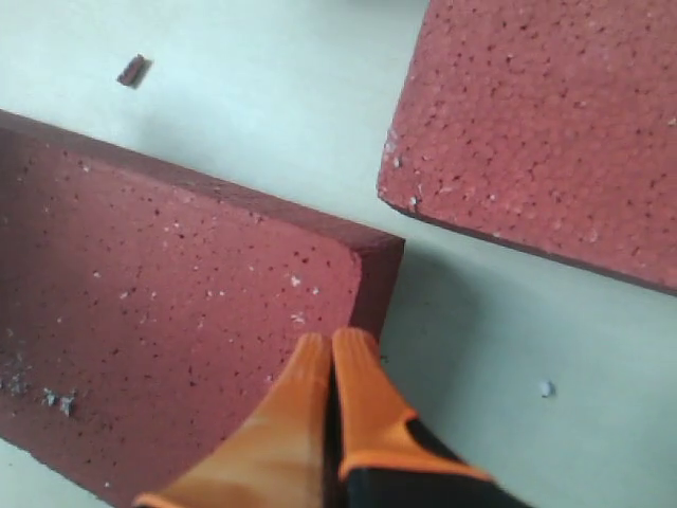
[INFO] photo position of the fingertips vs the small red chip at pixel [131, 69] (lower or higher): Lower.
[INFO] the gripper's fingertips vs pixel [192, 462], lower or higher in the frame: Higher.
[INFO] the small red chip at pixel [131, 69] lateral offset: 10.1 cm to the left.
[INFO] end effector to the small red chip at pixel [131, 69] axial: 17.5 cm.
